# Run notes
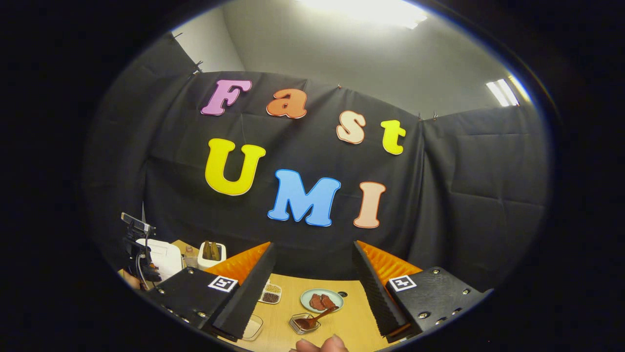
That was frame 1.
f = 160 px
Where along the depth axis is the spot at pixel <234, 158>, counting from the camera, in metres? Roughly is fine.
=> ~0.74 m.
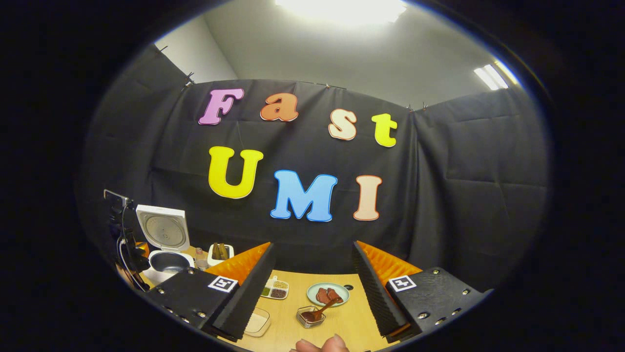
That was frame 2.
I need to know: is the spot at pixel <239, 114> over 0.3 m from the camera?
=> Yes.
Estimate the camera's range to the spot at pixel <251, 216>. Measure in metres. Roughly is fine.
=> ~0.79 m.
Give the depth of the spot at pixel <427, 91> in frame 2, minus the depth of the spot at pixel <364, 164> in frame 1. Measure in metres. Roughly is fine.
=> 0.59 m.
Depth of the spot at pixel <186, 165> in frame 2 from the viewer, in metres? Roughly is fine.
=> ~0.71 m.
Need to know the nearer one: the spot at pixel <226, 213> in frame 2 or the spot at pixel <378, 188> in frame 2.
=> The spot at pixel <226, 213> in frame 2.
